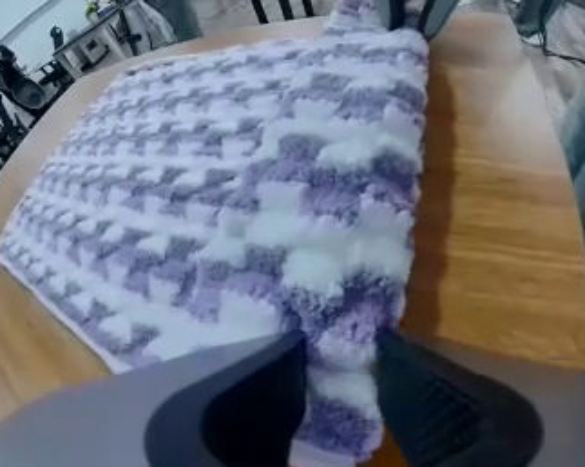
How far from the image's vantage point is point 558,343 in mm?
87

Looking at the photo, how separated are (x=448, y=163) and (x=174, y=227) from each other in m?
0.185

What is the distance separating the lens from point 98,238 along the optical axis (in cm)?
20.8

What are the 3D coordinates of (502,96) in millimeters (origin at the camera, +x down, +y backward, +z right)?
(-102, -152, 157)

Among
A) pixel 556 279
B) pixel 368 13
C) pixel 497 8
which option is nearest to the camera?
pixel 556 279

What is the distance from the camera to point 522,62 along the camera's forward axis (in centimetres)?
16.0

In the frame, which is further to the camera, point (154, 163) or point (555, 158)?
point (154, 163)

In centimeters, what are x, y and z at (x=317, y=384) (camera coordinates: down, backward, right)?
(6.5, -11.1, 0.9)

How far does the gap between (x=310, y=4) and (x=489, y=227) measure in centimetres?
250.7

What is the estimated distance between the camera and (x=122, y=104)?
33.0 cm

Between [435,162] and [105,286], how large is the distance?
239 mm

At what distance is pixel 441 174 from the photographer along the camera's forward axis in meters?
0.144

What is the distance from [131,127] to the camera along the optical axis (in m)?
0.283

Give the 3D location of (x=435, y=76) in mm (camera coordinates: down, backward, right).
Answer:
(-130, -183, 116)

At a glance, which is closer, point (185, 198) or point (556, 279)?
point (556, 279)

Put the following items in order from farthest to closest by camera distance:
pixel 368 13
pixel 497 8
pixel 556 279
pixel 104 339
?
1. pixel 497 8
2. pixel 368 13
3. pixel 104 339
4. pixel 556 279

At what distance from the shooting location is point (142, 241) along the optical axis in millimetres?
189

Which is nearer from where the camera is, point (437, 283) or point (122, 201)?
point (437, 283)

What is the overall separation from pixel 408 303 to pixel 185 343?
120 mm

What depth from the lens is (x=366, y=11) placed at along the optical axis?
0.205m

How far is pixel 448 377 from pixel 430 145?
0.468 feet

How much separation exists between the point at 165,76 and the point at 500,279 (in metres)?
0.418

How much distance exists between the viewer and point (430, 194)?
0.465 feet
